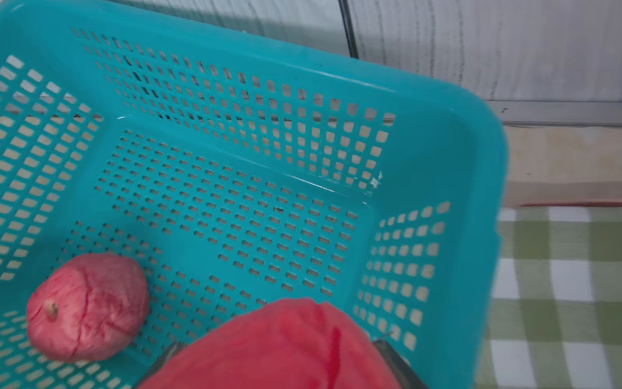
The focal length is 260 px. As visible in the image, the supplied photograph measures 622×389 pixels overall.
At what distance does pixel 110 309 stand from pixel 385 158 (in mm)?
233

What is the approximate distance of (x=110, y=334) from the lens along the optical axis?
182 mm

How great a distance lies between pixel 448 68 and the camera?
231mm

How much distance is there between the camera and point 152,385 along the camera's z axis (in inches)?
2.63

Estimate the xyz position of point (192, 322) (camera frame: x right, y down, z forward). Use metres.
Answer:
(-0.104, 0.103, 0.216)

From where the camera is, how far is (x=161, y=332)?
8.39 inches

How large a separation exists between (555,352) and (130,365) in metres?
0.310

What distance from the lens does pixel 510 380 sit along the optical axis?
183 mm

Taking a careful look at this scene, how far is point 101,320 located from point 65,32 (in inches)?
8.23

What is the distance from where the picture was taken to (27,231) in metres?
0.216

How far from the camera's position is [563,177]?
228 mm

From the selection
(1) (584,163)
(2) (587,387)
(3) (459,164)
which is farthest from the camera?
(1) (584,163)

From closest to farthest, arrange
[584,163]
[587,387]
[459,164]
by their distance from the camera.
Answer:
[459,164], [587,387], [584,163]

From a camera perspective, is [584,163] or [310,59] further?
[584,163]

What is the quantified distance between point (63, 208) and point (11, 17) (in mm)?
154

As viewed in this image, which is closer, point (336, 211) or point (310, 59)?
point (310, 59)

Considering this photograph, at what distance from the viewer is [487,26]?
0.197 meters

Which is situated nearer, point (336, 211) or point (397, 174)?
point (397, 174)

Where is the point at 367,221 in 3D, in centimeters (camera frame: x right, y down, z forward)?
(4.6, 2.2, 23.2)

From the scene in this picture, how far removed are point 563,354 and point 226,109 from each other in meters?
0.280

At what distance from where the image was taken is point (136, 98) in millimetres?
233

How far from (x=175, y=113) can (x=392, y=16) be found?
19.4 cm

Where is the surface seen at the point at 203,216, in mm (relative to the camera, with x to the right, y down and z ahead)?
(-102, 20, 236)
